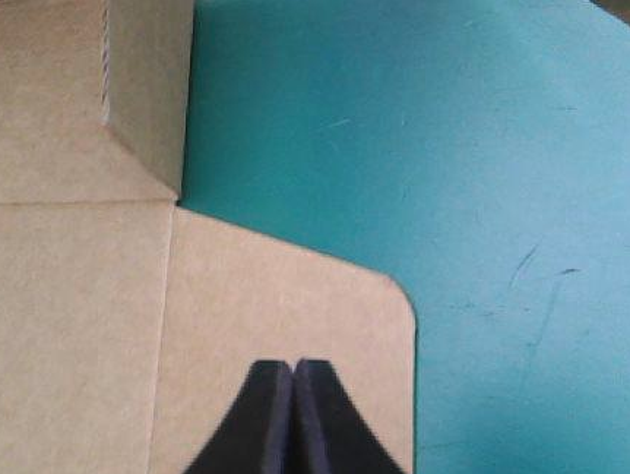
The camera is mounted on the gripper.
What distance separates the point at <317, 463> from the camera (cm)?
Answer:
It's 8.7 centimetres away.
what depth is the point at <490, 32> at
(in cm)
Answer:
Roughly 25.8 centimetres.
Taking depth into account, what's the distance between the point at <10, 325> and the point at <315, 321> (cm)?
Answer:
Close to 12.3 centimetres.
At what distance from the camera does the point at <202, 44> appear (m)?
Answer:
Maybe 0.290 metres.
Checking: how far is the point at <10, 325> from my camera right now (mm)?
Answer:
About 281 millimetres from the camera.
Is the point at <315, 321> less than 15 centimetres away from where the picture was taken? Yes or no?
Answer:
no
